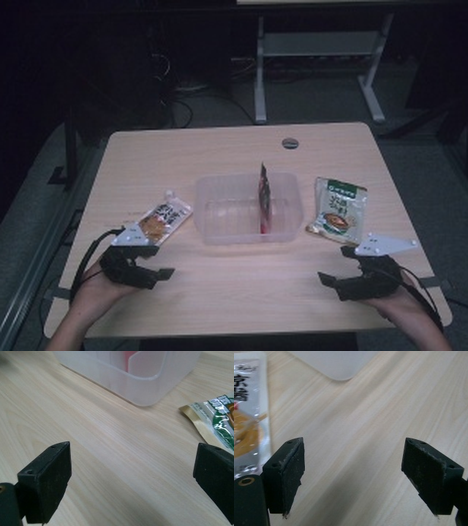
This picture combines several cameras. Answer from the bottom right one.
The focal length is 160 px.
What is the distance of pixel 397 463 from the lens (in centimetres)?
15.7

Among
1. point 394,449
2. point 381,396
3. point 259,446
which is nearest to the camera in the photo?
point 259,446

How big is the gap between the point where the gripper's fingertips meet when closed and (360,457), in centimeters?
4.2

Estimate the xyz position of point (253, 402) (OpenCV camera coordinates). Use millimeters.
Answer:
(-97, -36, 150)

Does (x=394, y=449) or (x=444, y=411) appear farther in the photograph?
(x=444, y=411)

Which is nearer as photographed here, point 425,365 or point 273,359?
point 273,359

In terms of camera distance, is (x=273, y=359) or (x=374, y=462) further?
(x=273, y=359)

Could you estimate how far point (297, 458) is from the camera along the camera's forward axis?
0.258 ft

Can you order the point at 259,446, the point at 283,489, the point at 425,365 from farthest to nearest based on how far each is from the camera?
the point at 425,365
the point at 259,446
the point at 283,489

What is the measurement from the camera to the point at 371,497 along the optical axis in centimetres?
14.0

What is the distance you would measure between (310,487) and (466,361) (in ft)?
0.893

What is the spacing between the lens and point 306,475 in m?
0.139

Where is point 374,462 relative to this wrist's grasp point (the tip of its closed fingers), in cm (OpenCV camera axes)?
(2.0, 1.5, 4.0)

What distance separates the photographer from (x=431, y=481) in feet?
0.245

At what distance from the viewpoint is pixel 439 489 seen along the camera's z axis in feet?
0.231

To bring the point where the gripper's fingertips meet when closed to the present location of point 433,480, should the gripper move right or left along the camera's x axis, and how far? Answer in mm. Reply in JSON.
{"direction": "right", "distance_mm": 35}

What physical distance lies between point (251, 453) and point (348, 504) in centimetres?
9.5

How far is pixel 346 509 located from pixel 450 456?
0.386 ft

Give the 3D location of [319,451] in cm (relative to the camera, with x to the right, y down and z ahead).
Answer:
(-3.0, 1.2, 15.0)

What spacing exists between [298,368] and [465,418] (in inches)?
8.07

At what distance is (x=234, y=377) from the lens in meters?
0.155

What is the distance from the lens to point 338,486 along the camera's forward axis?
13.9 centimetres

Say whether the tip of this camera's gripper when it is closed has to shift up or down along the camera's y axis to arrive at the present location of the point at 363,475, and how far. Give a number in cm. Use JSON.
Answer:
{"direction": "down", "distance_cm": 2.6}

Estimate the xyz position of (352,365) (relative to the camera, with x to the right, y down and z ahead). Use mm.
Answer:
(2, -91, 199)

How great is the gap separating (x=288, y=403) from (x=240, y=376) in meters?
0.057

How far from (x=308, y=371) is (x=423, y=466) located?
16.8 centimetres

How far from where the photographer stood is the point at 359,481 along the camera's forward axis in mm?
144
